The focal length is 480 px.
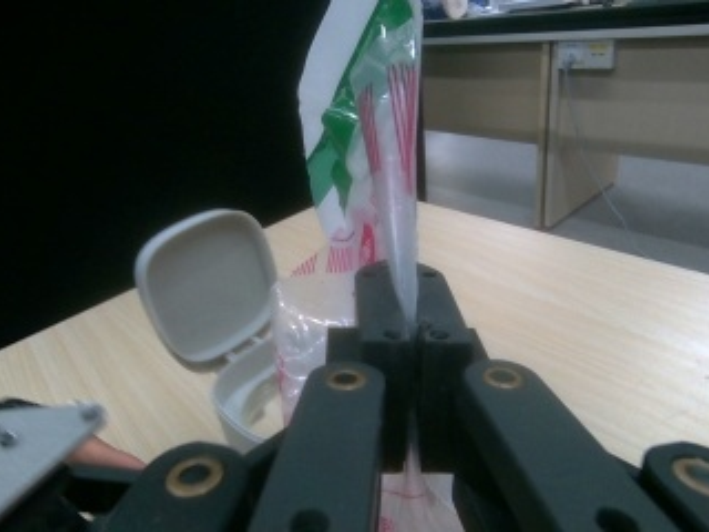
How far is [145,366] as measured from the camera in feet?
1.43

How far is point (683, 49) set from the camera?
4.251ft

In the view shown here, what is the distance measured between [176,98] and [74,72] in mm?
173

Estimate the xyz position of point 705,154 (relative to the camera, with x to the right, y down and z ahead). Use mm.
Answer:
(1001, -319, 1375)

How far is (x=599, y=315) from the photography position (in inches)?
16.12

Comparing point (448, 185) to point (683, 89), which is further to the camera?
point (448, 185)

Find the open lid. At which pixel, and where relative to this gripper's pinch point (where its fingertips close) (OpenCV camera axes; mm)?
(207, 284), offset (-87, 1, 145)

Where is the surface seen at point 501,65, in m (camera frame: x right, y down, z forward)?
(0.519, -0.706, 1.696)

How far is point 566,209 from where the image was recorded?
192.0 cm

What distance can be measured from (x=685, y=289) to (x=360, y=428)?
0.47 metres

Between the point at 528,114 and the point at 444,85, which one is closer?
the point at 528,114

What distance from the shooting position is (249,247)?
270 mm

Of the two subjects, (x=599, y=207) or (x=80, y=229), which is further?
(x=599, y=207)

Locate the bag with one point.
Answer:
(368, 123)

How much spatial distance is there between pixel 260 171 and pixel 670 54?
1170 millimetres

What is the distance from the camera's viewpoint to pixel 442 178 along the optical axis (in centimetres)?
248.2

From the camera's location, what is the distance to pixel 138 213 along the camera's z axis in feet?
3.01

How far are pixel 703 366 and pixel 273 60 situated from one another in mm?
934

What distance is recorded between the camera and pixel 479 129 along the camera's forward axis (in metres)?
1.91
